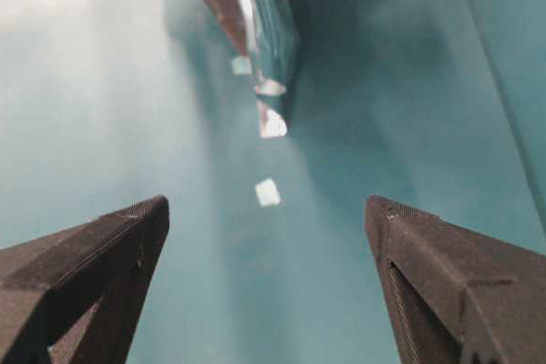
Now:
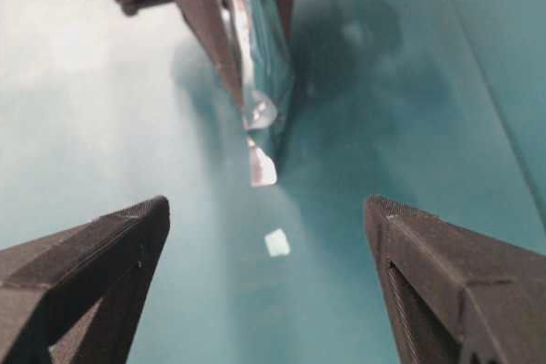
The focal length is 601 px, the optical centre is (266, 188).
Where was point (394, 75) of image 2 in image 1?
[391, 24]
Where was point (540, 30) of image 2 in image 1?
out of view
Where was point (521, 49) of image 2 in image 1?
[522, 1]
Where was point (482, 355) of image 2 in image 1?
on the gripper
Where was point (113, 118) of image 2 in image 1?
[100, 62]
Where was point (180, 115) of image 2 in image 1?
[171, 60]
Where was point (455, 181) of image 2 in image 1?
[449, 138]
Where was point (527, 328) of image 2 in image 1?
on the gripper
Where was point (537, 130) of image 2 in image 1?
[532, 88]
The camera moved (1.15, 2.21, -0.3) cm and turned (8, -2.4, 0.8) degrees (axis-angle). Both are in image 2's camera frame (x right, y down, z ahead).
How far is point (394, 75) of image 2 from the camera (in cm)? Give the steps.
Match in image 1: (391, 24)
Lens distortion: small
With the camera's turn undone = (391, 24) rotated by (-8, 2.4, -0.8) degrees = (412, 108)
Shift in y = 108 - 75 = 33 px
Pixels from centre = 108 - 188 = -80 px
Depth = (focal length × move down - pixels from centre × move ahead) / shift = (601 × 2.21 - (-80) × (-0.3)) / 33 = (1328.21 - 24) / 33 = 1304.21 / 33 = 39.5 cm
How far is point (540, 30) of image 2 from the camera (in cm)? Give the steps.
Match in image 1: out of view, so can't triangulate
Depth ≈ 38.7 cm
